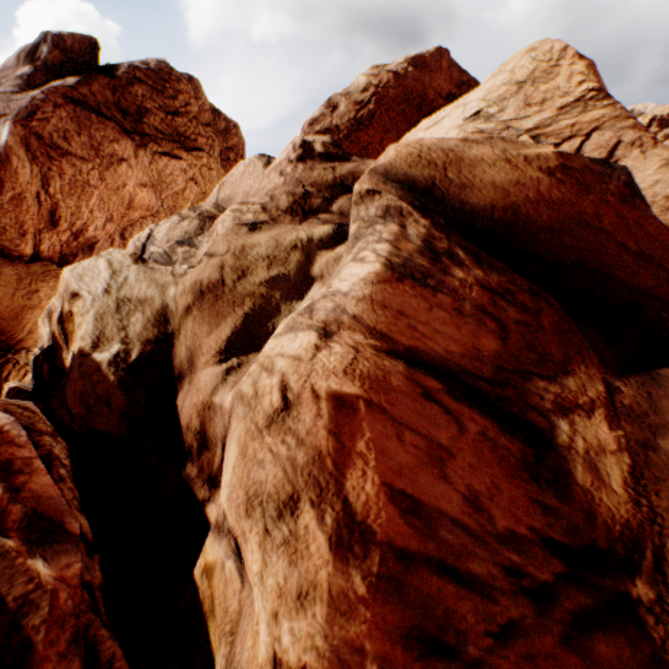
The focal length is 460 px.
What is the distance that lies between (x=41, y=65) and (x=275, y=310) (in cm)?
2972

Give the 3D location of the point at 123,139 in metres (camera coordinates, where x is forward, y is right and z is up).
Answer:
(27.14, -12.62, 11.56)

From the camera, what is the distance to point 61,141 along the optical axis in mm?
24554

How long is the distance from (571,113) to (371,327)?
125 ft

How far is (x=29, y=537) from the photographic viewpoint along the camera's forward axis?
420 centimetres

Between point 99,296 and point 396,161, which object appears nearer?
point 396,161

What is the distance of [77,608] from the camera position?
13.2ft

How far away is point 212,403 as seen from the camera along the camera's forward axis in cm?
717

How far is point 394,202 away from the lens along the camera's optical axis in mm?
7516

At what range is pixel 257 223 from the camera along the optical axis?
9779mm

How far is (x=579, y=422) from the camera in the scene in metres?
6.13

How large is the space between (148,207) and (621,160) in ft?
104

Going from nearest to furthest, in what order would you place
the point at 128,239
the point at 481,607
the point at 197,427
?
the point at 481,607, the point at 197,427, the point at 128,239

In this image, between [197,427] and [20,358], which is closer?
[197,427]

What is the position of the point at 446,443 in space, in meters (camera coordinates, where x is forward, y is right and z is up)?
(5.10, 1.20, -1.20)

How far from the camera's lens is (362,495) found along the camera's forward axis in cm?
424

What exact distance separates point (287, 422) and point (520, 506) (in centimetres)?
272

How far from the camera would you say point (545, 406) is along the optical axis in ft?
20.5

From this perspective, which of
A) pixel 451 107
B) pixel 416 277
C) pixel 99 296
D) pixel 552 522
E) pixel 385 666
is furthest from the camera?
pixel 451 107

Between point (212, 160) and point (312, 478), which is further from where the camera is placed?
point (212, 160)

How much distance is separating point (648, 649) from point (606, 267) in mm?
4851

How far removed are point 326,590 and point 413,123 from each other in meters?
59.5

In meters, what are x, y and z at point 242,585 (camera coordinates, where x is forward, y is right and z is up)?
(5.42, -1.13, -3.06)
